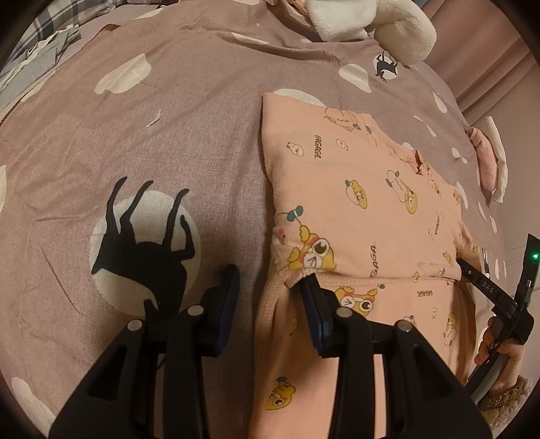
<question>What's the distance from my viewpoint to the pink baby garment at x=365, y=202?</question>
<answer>In camera coordinates, the pink baby garment at x=365, y=202 has a depth of 0.136m.</answer>
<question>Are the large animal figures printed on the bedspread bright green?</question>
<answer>No, they are black.</answer>
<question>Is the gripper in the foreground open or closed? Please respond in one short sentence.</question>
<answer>The gripper in the foreground is open.</answer>
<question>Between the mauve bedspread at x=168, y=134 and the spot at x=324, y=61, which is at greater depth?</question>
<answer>In this photo, of the mauve bedspread at x=168, y=134 and the spot at x=324, y=61, the more distant one is the spot at x=324, y=61.</answer>
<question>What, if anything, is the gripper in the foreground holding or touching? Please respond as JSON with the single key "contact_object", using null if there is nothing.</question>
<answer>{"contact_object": "peach printed fabric"}</answer>
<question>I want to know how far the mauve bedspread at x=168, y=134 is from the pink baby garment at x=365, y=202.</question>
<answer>The actual distance between the mauve bedspread at x=168, y=134 and the pink baby garment at x=365, y=202 is close to 0.145m.</answer>
